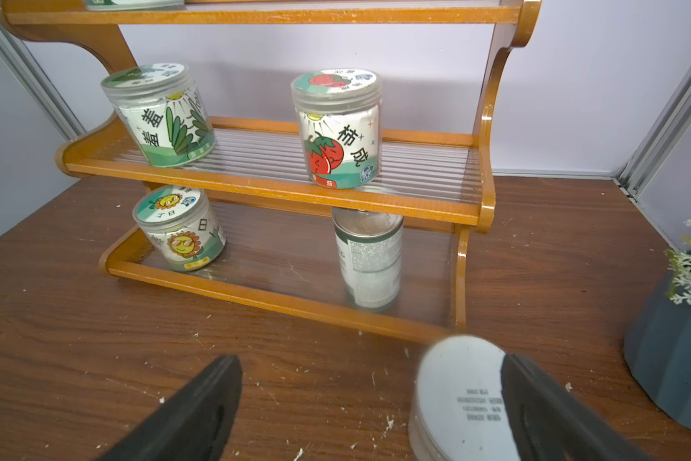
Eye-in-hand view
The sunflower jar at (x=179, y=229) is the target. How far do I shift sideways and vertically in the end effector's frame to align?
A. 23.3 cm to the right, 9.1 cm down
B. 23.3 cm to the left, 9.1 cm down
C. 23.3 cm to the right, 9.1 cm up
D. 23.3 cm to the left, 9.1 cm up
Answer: B. 23.3 cm to the left, 9.1 cm down
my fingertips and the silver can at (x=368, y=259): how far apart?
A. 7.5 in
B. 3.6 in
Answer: A. 7.5 in
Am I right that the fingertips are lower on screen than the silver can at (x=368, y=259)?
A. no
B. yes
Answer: B. yes
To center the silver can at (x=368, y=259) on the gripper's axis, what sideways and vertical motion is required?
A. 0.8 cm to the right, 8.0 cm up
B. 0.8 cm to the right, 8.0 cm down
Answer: B. 0.8 cm to the right, 8.0 cm down
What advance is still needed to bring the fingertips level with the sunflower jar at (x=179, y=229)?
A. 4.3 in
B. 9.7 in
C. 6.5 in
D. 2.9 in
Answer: B. 9.7 in
